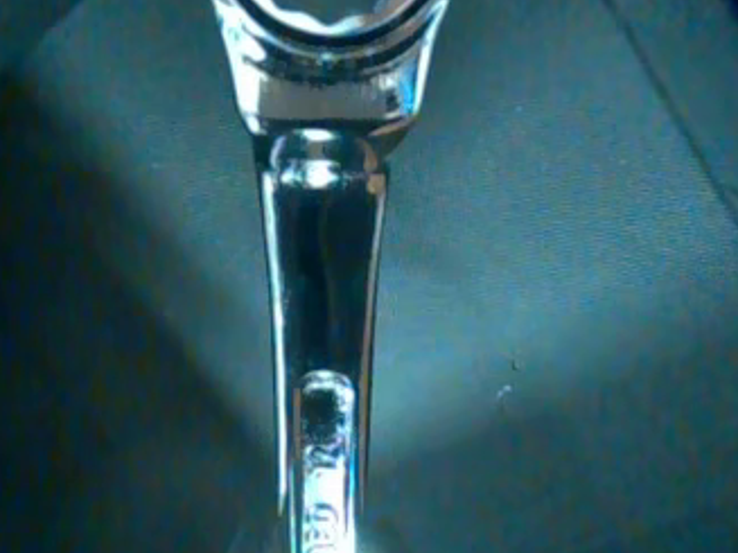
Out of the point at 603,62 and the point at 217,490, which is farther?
the point at 217,490

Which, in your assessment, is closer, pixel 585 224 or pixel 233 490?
pixel 585 224

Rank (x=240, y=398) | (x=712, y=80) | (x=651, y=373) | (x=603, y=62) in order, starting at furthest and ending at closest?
(x=240, y=398), (x=651, y=373), (x=603, y=62), (x=712, y=80)

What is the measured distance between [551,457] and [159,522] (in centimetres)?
11.6

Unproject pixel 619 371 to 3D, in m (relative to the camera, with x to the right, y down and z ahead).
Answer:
(0.062, 0.024, 0.187)

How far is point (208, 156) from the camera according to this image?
18.2cm

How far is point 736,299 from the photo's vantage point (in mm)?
176

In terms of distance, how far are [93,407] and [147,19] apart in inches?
4.40

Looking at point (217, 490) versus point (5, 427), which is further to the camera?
point (217, 490)

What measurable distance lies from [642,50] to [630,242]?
0.043 metres

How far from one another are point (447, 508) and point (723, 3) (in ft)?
0.508

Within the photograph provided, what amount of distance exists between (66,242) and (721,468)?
0.182 meters

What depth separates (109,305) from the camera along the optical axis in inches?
7.90

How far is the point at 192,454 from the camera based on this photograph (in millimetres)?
214

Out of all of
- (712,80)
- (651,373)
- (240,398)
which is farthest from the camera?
(240,398)

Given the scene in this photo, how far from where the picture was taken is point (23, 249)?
0.198m

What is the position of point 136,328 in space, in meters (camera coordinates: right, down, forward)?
(-0.066, 0.015, 0.202)

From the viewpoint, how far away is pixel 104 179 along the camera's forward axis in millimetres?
188

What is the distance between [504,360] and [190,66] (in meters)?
0.107

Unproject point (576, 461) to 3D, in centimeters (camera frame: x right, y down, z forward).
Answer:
(5.5, 4.9, 19.8)

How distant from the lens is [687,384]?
0.607 ft

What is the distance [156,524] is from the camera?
21.4 cm

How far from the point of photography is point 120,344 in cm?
20.5
